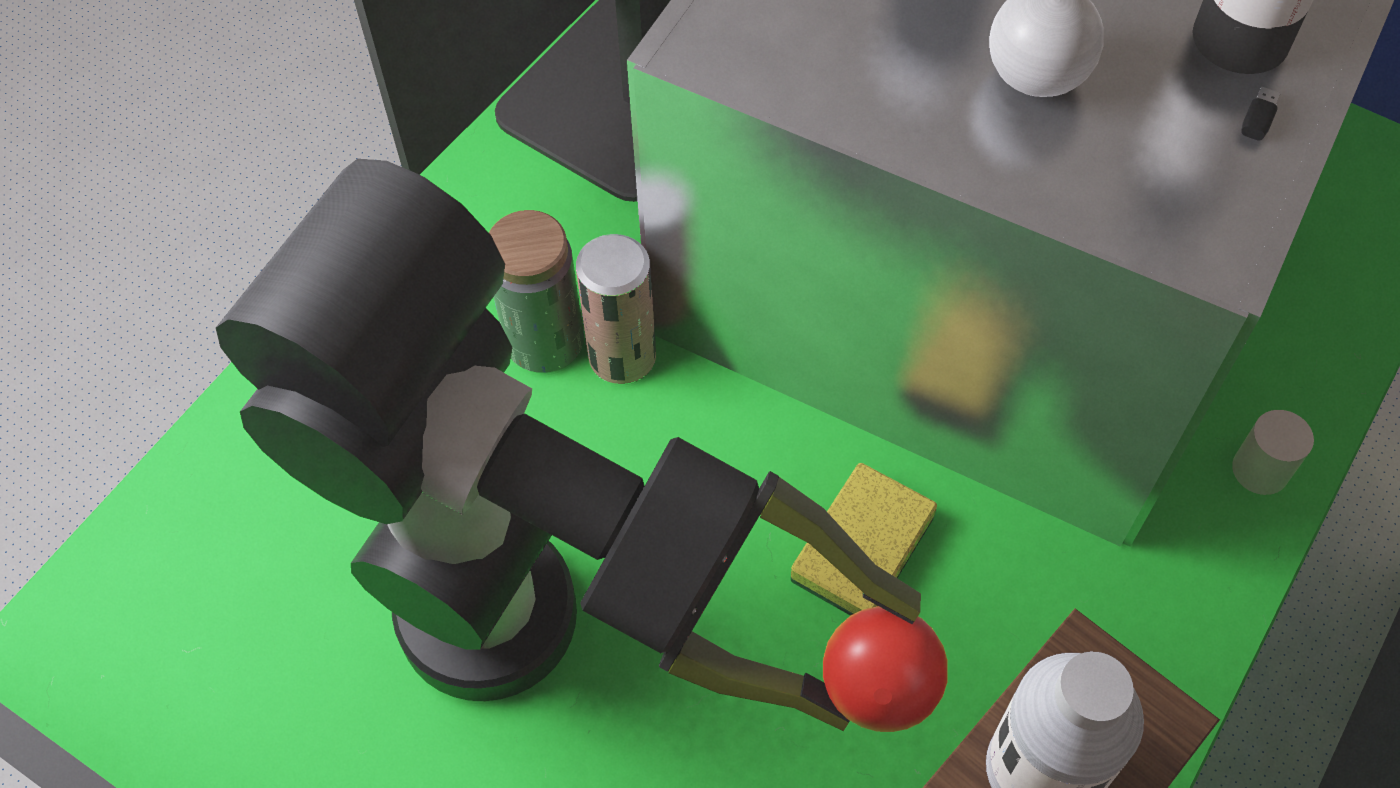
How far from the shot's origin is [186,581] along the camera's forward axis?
1.122m

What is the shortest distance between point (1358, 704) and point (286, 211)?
1465 millimetres

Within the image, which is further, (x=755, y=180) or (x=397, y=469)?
(x=755, y=180)

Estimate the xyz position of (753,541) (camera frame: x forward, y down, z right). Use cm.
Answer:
(113.3, 10.9, 3.9)

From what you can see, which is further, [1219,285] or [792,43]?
[792,43]

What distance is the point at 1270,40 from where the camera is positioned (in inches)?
36.20

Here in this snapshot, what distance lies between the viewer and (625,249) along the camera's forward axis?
3.612 ft

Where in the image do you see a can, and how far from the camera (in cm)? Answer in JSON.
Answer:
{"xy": [617, 308], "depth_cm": 110.2}

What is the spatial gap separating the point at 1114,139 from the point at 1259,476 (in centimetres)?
33.9

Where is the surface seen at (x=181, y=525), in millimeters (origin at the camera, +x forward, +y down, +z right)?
(1144, 98, -386)

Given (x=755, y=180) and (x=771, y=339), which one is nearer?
(x=755, y=180)

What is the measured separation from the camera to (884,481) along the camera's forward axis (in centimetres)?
112.9

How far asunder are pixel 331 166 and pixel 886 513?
1249mm

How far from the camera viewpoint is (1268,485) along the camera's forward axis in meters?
1.134

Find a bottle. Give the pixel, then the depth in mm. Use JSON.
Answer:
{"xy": [1067, 725], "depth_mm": 648}

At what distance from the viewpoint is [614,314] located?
3.637 ft

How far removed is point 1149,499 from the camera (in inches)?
41.86

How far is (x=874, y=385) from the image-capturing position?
3.662 ft

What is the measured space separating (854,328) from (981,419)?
0.112 metres
